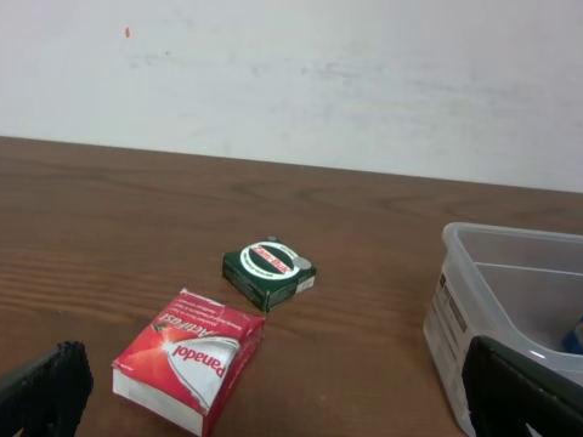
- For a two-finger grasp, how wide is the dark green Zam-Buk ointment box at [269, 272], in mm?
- 62 millimetres
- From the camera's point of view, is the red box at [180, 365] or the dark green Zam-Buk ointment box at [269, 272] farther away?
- the dark green Zam-Buk ointment box
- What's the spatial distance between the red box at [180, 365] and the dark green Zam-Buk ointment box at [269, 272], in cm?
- 12.4 centimetres
